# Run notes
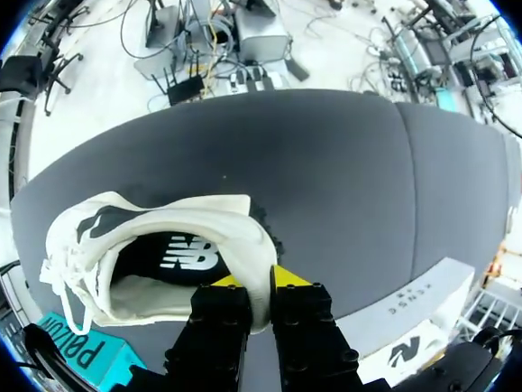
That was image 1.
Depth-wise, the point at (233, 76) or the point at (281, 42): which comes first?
The point at (281, 42)
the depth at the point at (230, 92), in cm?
83.6 centimetres
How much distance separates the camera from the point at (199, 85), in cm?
82.0 centimetres
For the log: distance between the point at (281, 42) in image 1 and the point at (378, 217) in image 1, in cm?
88.6 centimetres
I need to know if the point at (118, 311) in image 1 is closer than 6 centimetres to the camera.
No
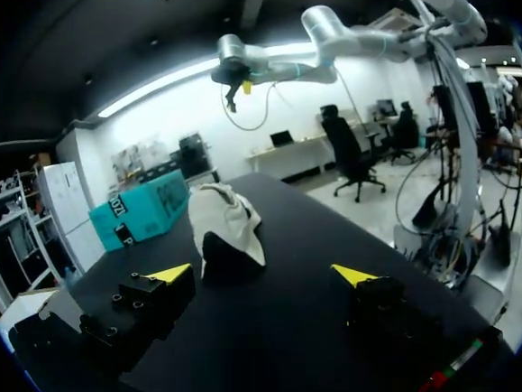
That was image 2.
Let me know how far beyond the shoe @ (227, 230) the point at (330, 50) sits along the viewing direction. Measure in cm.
21.4 centimetres
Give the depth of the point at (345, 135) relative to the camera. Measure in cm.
180.2 centimetres
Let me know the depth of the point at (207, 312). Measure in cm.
18.3 centimetres
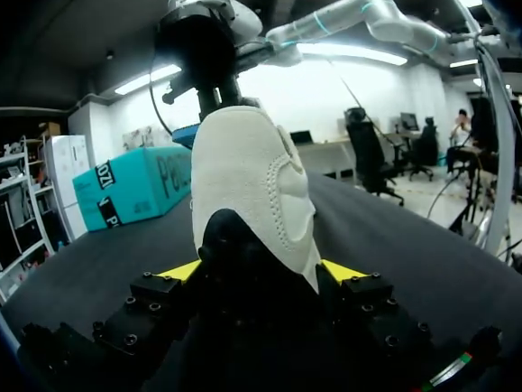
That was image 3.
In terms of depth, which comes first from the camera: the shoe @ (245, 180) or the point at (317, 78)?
The shoe @ (245, 180)
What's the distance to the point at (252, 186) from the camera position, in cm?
9.4 centimetres
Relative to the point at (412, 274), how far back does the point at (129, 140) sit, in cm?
281.6 centimetres
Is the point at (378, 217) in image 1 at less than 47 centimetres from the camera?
Yes
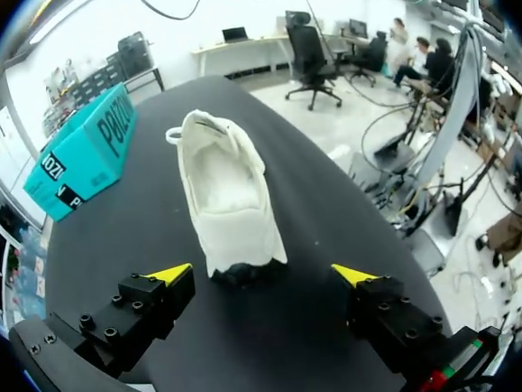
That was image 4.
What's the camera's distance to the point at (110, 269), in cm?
21.4 centimetres
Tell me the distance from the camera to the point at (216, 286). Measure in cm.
20.0 centimetres
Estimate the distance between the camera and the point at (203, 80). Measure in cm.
69.4 centimetres
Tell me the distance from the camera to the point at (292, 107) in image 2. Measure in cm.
320.1 centimetres
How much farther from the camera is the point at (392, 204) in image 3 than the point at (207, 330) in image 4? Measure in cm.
5.2 centimetres
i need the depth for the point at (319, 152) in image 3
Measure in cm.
317.6 centimetres
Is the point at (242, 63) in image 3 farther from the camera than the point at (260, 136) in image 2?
No
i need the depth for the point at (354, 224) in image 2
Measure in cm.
27.0 centimetres
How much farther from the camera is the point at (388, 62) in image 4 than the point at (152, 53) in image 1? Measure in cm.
200.3 centimetres
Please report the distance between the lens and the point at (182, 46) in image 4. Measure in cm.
198.0 centimetres
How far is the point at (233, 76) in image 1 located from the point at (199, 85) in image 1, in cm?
18.1 centimetres
